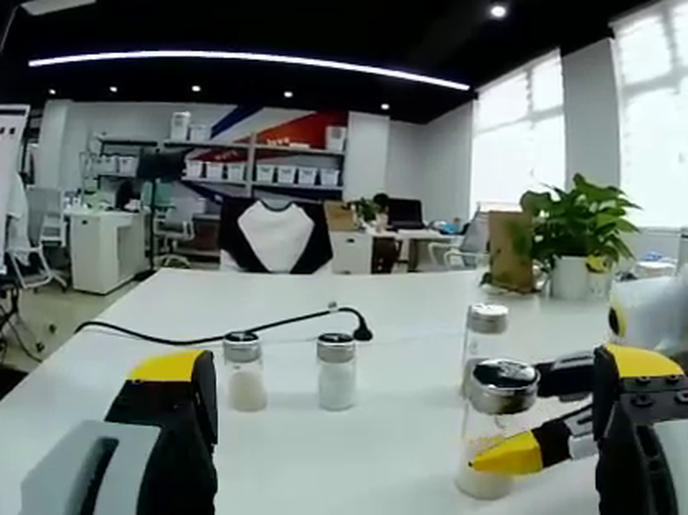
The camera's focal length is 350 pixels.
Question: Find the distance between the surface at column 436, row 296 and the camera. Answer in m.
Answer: 0.94 m

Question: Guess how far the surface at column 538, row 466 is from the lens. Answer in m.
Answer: 0.17 m

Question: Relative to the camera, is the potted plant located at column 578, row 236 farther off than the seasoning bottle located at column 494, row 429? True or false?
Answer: true

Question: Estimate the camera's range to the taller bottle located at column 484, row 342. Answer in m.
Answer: 0.39 m

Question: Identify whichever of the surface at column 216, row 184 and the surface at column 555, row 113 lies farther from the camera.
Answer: the surface at column 216, row 184

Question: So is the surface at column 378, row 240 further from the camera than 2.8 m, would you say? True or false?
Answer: true

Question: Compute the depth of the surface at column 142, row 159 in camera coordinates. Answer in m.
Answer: 3.31 m

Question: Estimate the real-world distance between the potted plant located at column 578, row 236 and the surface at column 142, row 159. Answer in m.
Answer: 3.98 m

